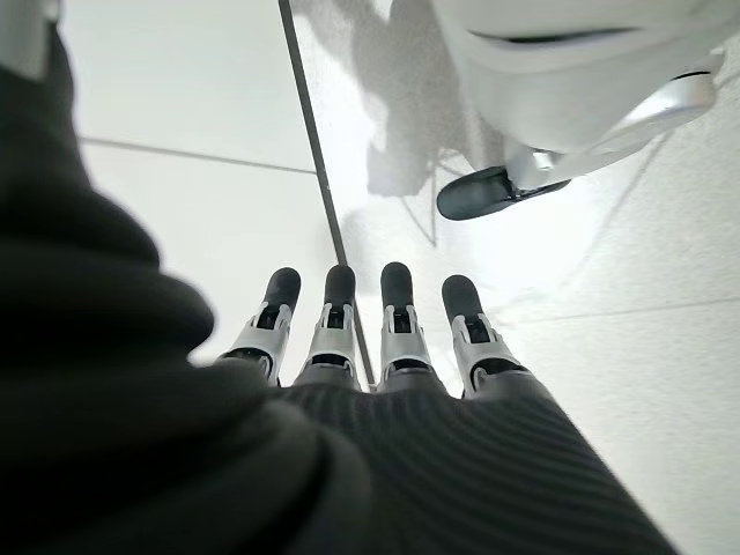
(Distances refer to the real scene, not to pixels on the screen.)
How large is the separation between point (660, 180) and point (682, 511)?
52.4cm

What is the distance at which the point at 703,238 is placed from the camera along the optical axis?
1.492 feet

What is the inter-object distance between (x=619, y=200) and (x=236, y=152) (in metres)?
0.517

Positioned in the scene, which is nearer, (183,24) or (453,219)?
(183,24)

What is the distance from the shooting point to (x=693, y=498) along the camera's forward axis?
0.518 metres

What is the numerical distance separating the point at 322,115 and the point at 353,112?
0.054 m

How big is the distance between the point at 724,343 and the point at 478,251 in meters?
0.357

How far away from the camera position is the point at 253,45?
416mm

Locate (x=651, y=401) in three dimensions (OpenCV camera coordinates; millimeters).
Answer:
(473, 184, 514)

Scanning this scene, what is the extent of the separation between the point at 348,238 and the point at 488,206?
22.9cm

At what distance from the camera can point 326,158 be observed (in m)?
0.588

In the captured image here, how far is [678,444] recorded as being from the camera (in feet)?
1.682

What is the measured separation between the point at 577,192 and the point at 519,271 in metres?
0.135

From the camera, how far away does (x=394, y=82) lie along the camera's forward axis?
533 millimetres

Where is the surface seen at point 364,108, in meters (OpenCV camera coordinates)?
(0.040, -0.278, 0.553)

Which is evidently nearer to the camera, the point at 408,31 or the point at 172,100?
the point at 172,100

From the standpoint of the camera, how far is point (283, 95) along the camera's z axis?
459 mm

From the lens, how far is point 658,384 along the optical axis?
0.507 m

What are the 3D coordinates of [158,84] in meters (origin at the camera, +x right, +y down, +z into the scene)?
(-0.158, -0.170, 0.298)

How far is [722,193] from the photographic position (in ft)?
1.438
